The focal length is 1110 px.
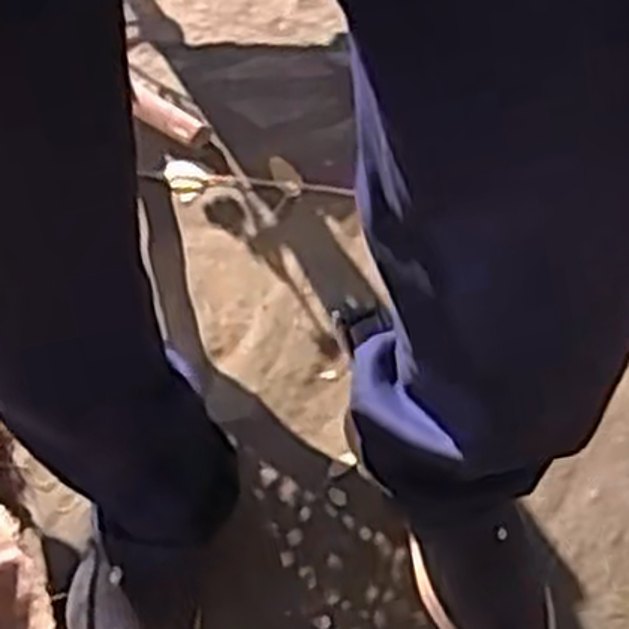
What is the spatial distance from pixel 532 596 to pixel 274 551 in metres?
0.232

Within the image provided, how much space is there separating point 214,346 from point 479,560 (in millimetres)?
358

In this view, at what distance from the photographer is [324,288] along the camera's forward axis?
1121mm

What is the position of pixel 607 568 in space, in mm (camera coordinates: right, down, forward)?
(254, 220, 934)

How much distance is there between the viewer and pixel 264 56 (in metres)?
1.297

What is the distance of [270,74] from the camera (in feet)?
4.213

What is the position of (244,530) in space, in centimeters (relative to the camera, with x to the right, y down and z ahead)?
(-6.2, 19.1, 96.3)

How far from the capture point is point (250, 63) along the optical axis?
4.238 feet

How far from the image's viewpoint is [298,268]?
3.734 ft

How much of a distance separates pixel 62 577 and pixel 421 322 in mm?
482

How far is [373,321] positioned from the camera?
1.075 m

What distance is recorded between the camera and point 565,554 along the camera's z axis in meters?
0.944

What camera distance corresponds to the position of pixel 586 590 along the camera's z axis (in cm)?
92.2

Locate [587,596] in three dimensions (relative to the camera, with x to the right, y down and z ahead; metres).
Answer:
(0.234, 0.241, 0.918)

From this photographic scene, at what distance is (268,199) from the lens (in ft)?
3.925
